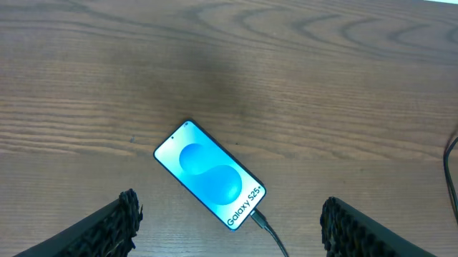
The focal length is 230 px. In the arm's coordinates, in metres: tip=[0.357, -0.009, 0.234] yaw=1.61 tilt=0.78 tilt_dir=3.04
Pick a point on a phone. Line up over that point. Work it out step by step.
Phone: at (222, 183)
Going straight down, the gripper lands at: (204, 206)
Offset right in the image ≈ 0.023 m
Offset up in the image ≈ 0.031 m
Image right, in the arm's axes = (cos(yaw), sin(yaw)) = (cos(1.61), sin(1.61)) = (-0.039, 0.999)
Image up, in the arm's axes = (-sin(yaw), cos(yaw)) = (-0.999, -0.039)
Move = offset right × image right + offset up × image up = 0.023 × (-0.039, 0.999) + 0.031 × (-0.999, -0.039) = (-0.032, 0.022) m
Target = tip + move = (0.357, -0.009) + (-0.032, 0.022) = (0.325, 0.013) m
Length of the move = √((-0.032)² + 0.022²) = 0.039 m
Lined up to begin with (within 0.02 m)? 0.039 ≥ 0.02, so no
